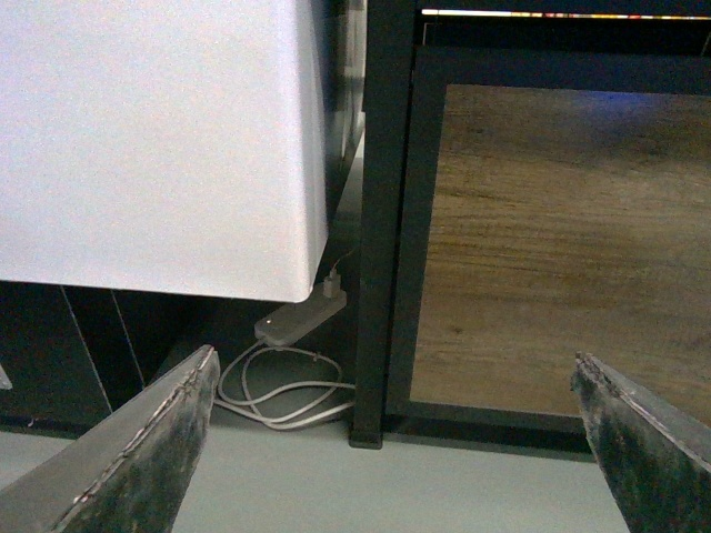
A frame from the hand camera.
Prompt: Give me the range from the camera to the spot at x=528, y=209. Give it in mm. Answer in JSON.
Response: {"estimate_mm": 447}

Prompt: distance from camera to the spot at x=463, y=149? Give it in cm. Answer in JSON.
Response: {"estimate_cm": 42.3}

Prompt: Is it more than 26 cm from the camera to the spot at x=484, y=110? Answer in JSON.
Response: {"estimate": true}

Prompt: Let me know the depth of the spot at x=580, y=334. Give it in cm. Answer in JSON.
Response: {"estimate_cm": 52.1}

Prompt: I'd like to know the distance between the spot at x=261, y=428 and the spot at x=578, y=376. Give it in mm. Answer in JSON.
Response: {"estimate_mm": 705}

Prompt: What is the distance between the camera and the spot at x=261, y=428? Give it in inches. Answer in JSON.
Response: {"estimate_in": 28.8}

